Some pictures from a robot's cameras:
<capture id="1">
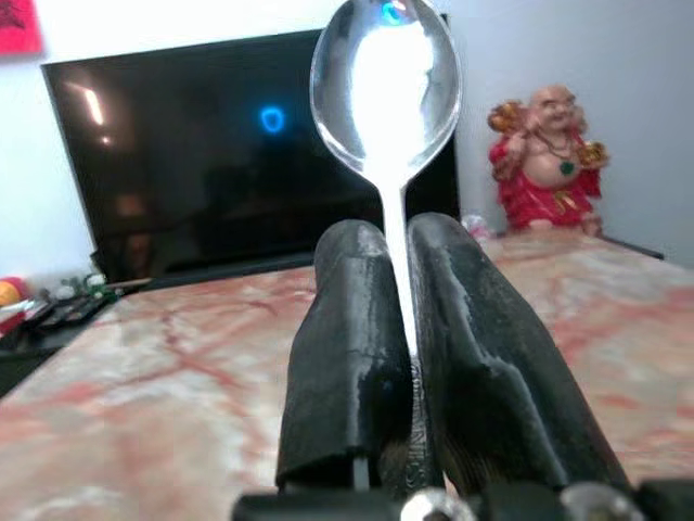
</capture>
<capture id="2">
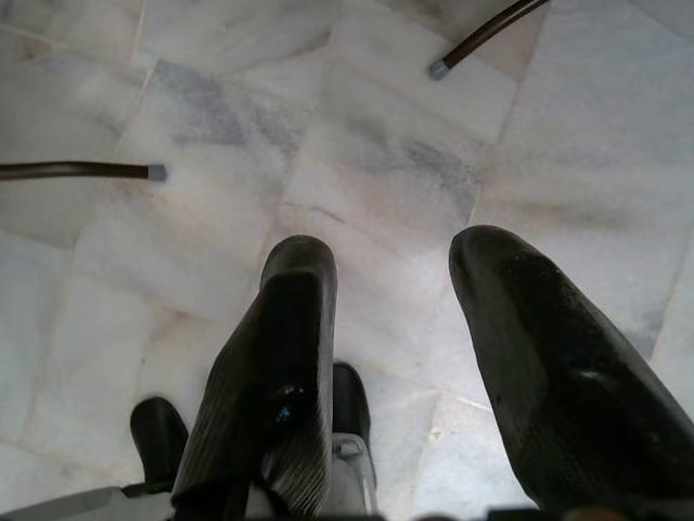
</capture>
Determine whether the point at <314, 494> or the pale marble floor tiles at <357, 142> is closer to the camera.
point at <314, 494>
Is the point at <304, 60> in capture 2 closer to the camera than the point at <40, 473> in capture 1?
no
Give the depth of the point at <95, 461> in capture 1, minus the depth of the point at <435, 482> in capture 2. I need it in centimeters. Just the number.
-25.4
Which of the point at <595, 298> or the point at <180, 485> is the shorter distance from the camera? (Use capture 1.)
point at <180, 485>
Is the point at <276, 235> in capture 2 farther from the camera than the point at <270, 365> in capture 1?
yes
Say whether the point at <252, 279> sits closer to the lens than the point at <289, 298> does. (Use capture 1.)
no
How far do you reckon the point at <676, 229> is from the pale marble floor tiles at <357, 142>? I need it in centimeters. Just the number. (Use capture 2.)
51.7
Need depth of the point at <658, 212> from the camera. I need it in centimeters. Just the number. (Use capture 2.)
67.2
